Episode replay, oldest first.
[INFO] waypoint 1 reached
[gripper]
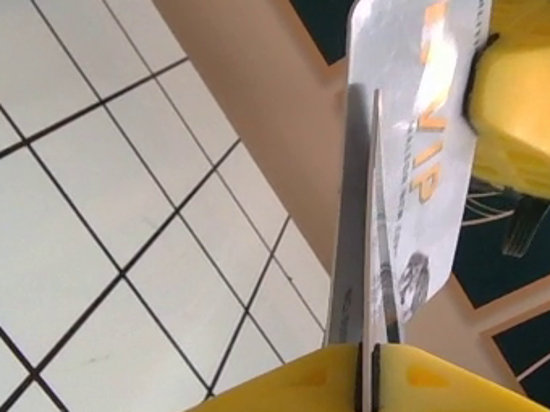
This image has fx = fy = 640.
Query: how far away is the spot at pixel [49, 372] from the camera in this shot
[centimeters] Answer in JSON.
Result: {"estimate_cm": 35}
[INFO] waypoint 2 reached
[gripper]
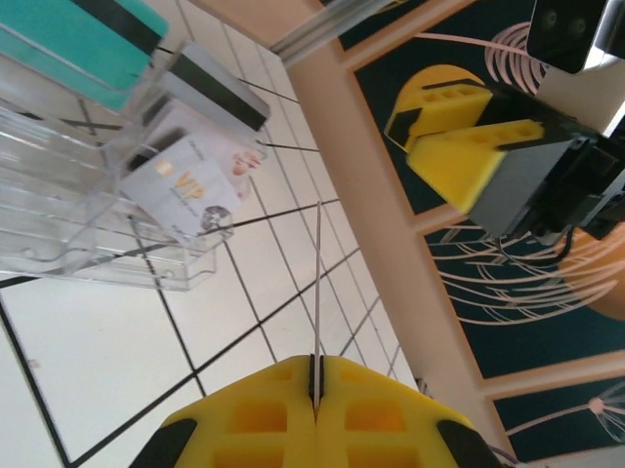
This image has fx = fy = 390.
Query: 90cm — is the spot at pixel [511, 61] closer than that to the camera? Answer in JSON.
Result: {"estimate": true}
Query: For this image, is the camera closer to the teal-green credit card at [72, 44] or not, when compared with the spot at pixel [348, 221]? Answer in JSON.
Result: {"estimate": true}
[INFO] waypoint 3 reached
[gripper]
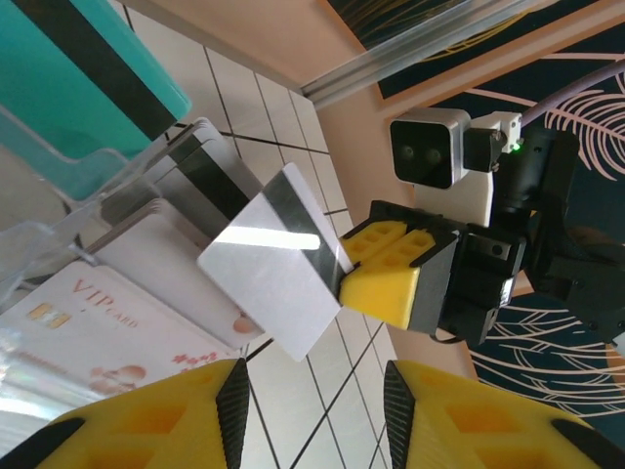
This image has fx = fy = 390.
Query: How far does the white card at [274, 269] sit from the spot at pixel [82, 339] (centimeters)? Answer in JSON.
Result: {"estimate_cm": 8}
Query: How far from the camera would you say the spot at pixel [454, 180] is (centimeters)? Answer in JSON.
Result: {"estimate_cm": 22}
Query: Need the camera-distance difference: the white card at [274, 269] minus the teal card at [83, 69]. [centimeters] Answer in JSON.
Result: {"estimate_cm": 4}
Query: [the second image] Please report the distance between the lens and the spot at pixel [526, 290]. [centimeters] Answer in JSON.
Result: {"estimate_cm": 71}
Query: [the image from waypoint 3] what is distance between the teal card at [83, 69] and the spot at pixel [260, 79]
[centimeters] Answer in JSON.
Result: {"estimate_cm": 41}
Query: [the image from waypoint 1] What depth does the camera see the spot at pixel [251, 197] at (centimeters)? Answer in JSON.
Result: {"estimate_cm": 65}
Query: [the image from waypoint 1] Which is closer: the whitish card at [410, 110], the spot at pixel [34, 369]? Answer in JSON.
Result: {"estimate": "whitish card at [410, 110]"}
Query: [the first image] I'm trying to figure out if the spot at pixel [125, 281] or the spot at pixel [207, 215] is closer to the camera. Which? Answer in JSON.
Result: {"estimate": "spot at pixel [125, 281]"}
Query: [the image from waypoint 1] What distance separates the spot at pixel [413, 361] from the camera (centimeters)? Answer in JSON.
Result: {"estimate_cm": 8}
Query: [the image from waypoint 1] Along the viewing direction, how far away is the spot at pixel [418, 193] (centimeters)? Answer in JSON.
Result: {"estimate_cm": 13}
